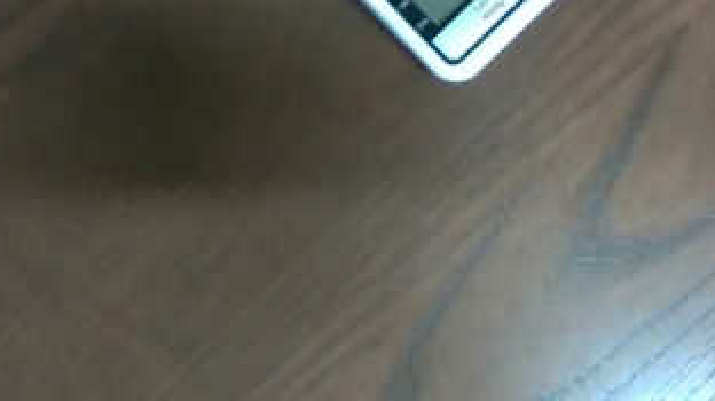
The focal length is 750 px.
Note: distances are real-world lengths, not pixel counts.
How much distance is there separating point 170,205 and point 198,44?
0.220 ft

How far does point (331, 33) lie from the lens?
1.051 feet

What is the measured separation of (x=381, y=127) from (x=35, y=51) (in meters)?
0.144

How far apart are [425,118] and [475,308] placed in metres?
0.082

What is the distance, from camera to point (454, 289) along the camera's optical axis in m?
0.307

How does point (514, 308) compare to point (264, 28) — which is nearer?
point (514, 308)

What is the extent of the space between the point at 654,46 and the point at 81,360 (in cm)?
26.9

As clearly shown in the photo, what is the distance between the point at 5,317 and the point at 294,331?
11.5cm

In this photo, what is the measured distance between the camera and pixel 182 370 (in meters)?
0.320

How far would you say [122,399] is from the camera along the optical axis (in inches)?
12.69

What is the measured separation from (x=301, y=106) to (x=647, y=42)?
0.149 m

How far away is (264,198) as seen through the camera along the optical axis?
0.320 meters

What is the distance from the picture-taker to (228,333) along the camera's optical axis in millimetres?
318

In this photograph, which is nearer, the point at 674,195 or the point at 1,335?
the point at 674,195

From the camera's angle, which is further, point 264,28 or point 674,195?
point 264,28

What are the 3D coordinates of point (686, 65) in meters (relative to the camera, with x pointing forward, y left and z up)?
(0.299, -0.140, 0.058)

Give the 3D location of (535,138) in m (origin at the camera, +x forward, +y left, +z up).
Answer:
(0.306, -0.075, 0.026)

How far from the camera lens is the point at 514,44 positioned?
1.016 feet

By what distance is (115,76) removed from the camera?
1.086 ft

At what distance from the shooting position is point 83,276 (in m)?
0.328

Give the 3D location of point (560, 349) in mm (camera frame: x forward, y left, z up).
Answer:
(299, -84, -62)
